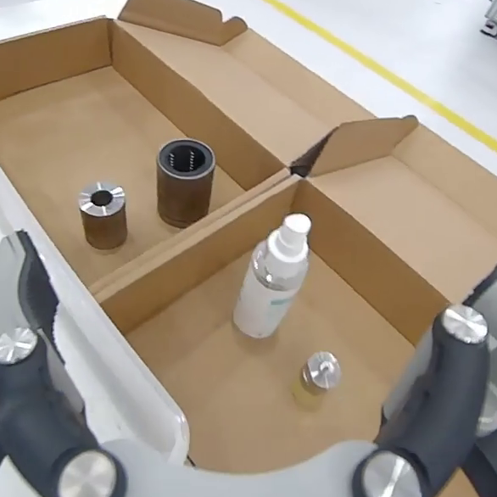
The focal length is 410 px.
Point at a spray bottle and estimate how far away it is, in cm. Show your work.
Location: (271, 282)
Edge pixels: (247, 266), (302, 284)
Span in pixels = √((302 − 247)² + (284 − 266)²) = 58 px
Real span ≈ 3.9 cm
Depth = focal length × real span / span in pixels = 410 × 3.9 / 58 = 27.6 cm
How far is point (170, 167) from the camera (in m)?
0.348
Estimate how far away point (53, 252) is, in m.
0.254
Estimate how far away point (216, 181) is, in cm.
43.6
